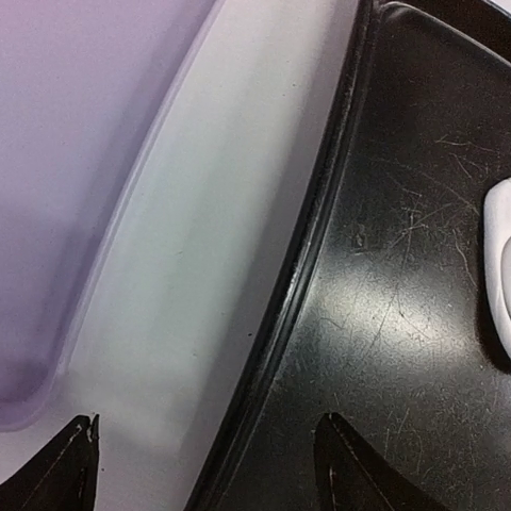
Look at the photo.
which way does the purple tray located at 37,95 need to move to get to the black tray located at 378,334? left or right?
right

Picture-wise, is the black tray located at 378,334 up or down from the purple tray located at 37,95?
down

Can you tell me whether moving the gripper 60 millimetres forward would bring its fingertips beyond the black tray located at 378,334? Yes or no?
yes

